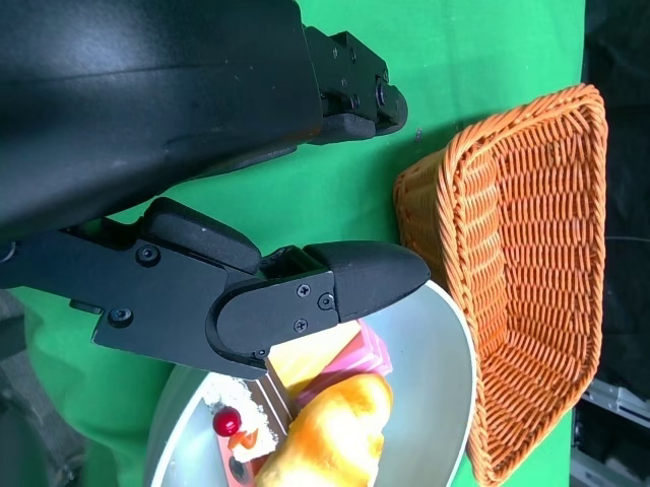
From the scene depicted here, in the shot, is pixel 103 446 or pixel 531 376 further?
pixel 531 376

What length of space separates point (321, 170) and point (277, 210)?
0.140 feet

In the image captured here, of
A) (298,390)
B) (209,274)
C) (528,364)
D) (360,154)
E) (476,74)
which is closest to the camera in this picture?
(209,274)

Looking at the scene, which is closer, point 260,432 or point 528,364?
point 260,432

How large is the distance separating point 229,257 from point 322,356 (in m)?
0.156

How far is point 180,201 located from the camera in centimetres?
22.8

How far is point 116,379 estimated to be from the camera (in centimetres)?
22.2

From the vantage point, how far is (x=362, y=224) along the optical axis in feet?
0.998

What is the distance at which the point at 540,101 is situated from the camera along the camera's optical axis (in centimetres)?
26.0

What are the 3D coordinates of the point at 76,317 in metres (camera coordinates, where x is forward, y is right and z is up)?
(0.206, -0.133, -0.038)

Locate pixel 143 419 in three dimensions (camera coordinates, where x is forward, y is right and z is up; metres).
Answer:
(0.234, -0.112, -0.104)

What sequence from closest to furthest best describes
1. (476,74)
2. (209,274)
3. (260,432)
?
(209,274) → (260,432) → (476,74)

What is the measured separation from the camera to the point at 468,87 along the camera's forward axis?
344 millimetres

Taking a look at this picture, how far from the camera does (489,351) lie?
16.26 inches

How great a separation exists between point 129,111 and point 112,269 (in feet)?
0.134

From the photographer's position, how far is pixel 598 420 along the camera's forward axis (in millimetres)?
1251

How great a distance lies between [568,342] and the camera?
39.6cm

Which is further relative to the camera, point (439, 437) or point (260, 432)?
point (439, 437)

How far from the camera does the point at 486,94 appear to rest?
0.358 m

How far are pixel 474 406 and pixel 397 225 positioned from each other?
14.5cm

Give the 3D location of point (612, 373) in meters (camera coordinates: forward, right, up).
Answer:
(0.857, 0.612, -0.281)

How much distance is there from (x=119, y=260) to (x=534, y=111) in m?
0.259

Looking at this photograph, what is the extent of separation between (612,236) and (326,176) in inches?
28.39
